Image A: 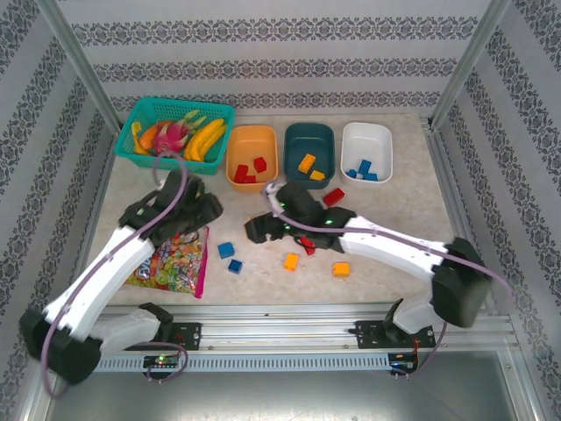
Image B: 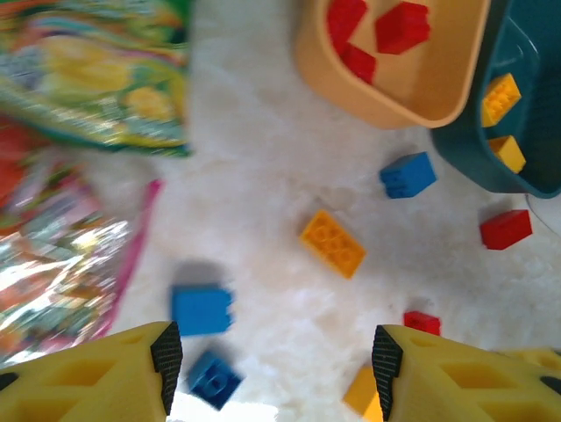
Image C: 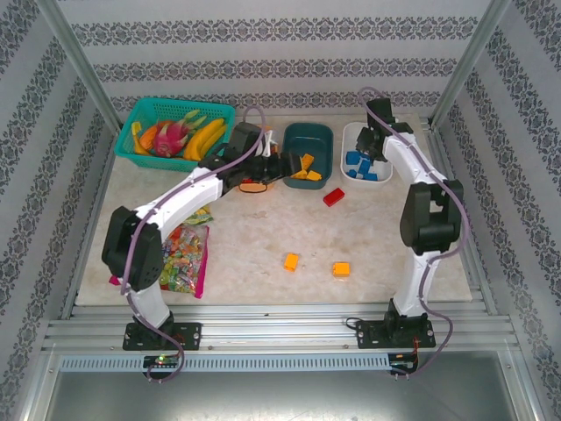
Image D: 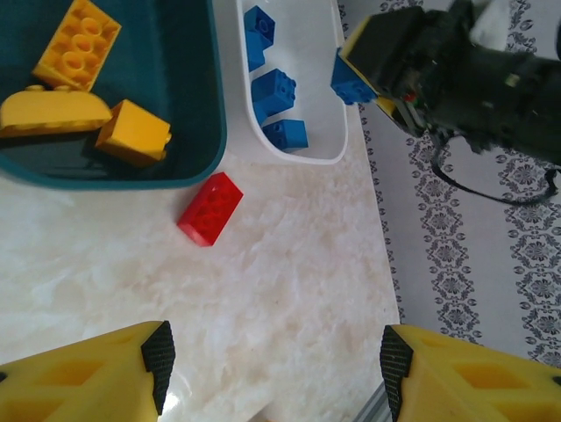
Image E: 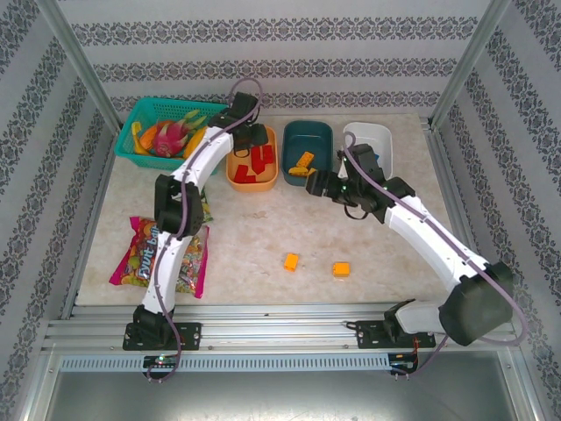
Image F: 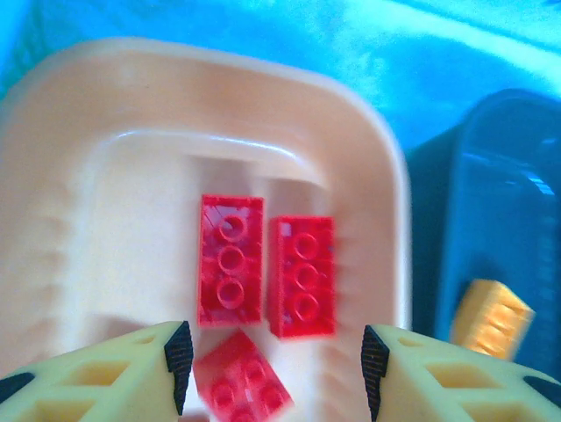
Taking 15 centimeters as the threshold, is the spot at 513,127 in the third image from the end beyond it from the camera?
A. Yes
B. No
A.
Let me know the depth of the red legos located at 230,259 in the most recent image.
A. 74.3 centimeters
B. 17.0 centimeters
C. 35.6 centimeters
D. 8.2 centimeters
B.
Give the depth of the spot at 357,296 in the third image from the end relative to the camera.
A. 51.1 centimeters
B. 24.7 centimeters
A.
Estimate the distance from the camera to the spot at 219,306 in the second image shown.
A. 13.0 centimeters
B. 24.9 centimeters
B.
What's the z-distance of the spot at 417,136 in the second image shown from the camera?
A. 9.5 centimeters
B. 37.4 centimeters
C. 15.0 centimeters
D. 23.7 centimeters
B.
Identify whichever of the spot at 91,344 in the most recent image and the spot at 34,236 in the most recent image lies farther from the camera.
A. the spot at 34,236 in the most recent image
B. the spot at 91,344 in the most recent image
B.
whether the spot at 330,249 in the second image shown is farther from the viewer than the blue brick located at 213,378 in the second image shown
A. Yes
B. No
A.
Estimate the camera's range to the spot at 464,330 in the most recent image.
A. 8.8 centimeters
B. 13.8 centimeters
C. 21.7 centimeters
C.
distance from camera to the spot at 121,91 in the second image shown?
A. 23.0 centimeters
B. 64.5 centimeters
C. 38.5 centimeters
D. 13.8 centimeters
A.
